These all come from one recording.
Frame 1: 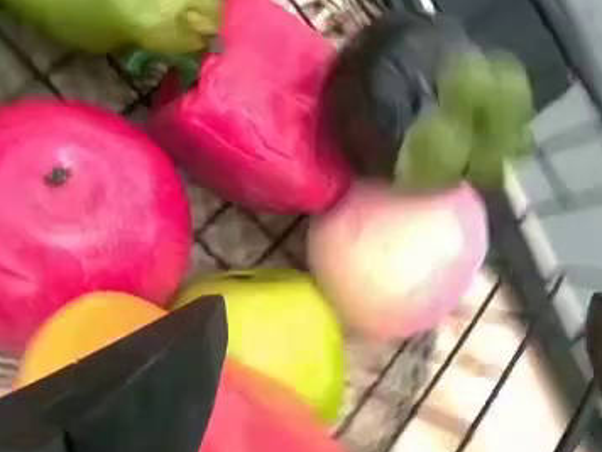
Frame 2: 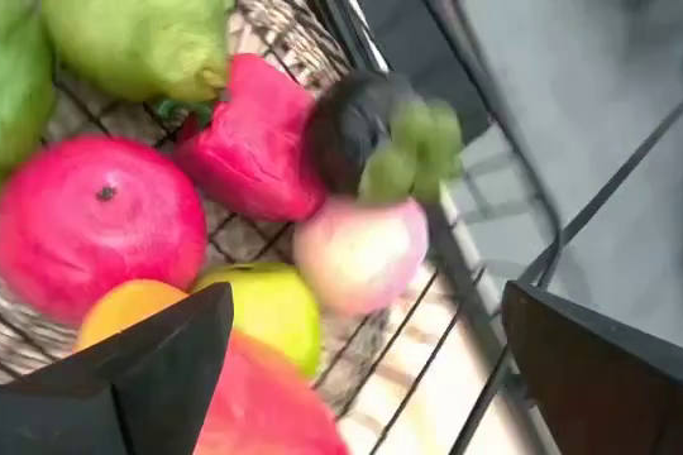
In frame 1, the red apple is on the left.
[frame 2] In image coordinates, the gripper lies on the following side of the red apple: right.
